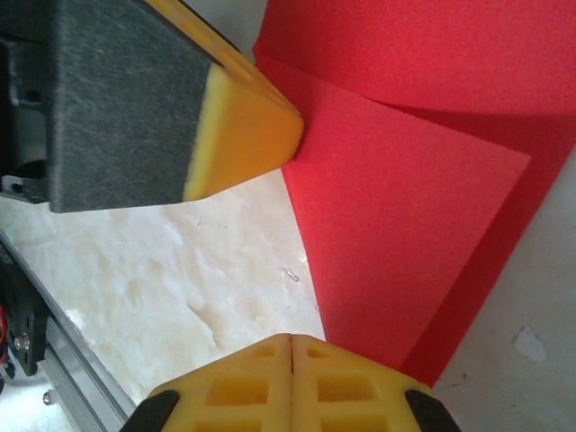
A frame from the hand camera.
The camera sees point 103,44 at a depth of 7 cm.
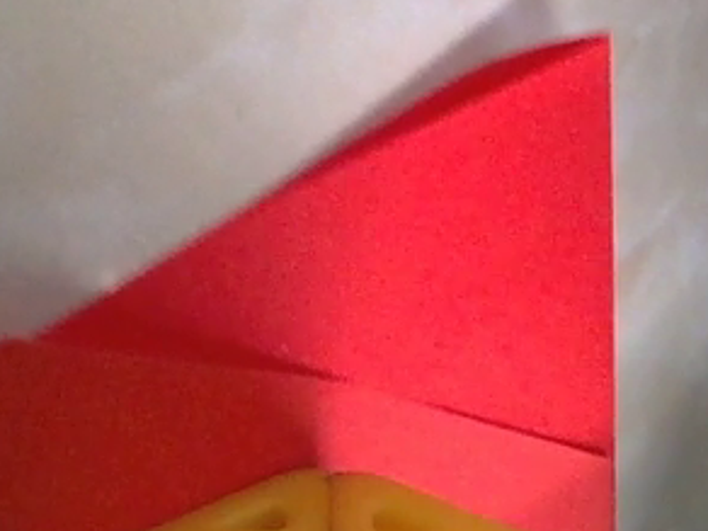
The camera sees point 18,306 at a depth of 7 cm.
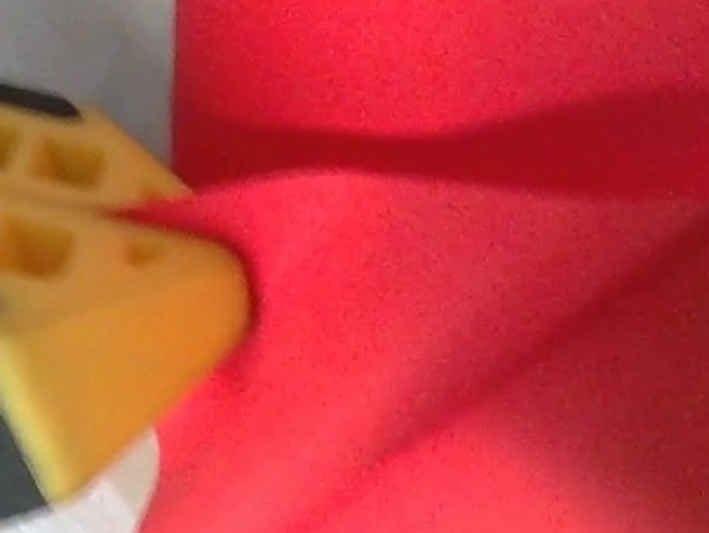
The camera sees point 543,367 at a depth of 11 cm.
